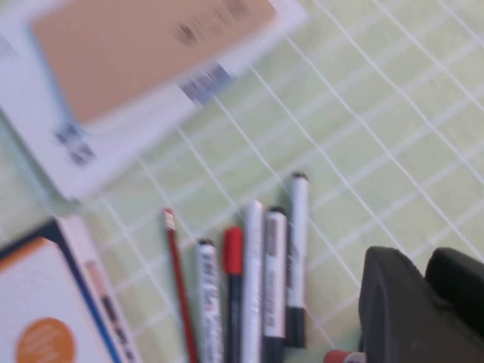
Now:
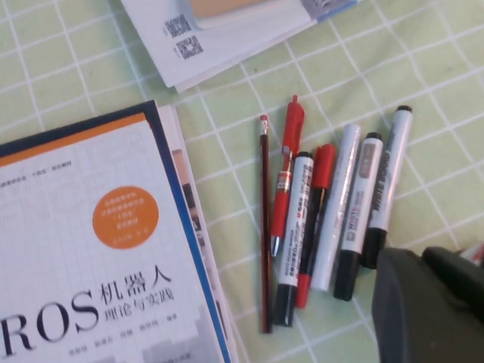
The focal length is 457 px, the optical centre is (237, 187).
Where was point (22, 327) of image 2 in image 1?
out of view
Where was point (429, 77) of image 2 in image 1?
[319, 137]
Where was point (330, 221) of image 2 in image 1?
[248, 309]
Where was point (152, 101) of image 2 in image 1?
[53, 218]
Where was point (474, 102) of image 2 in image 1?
[366, 153]
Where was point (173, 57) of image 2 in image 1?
[68, 167]
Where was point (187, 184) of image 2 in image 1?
[106, 295]
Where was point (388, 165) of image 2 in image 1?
[293, 238]
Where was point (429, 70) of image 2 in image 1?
[318, 130]
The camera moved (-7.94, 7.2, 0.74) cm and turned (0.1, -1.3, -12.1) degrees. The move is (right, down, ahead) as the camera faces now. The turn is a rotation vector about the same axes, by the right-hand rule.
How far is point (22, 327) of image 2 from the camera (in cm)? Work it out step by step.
Same point in image 1: out of view, so can't triangulate
Estimated depth ≈ 32.9 cm
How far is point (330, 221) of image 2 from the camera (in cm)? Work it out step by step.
Same point in image 1: (248, 309)
Lens distortion: small
Corrected for the turn = (248, 309) rotated by (-0.1, 1.3, 12.1) degrees = (232, 311)
Disparity in x = 232 - 330 = -98 px
Pixels from centre = 232 - 237 = -5 px
Depth = (focal length × move right - pixels from centre × move ahead) / disparity = (457 × (-7.94) - (-5) × 0.74) / (-98) = (-3628.58 - (-3.7)) / (-98) = -3624.88 / (-98) = 37.0 cm
